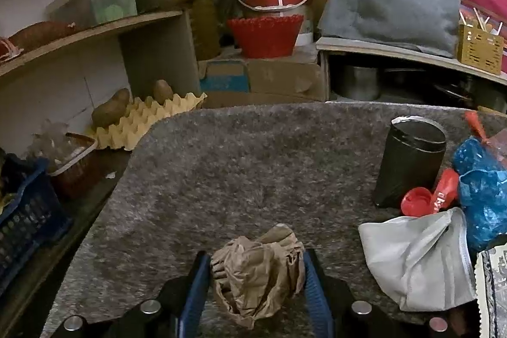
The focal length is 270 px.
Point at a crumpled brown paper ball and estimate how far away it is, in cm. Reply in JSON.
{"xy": [255, 278], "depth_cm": 10.8}
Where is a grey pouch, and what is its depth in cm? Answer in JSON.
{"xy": [418, 257], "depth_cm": 15.1}
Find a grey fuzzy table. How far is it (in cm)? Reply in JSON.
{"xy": [246, 159], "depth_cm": 30.6}
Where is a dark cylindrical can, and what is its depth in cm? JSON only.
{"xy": [409, 162], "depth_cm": 19.5}
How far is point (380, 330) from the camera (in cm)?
6.2
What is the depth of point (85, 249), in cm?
22.1
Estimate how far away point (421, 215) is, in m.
0.201
